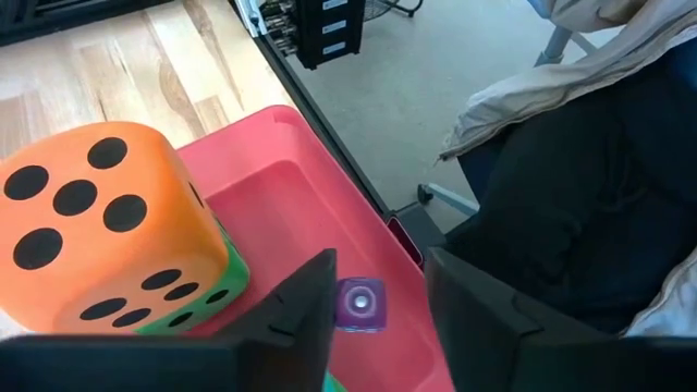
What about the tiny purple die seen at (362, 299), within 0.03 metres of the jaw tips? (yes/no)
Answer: Yes
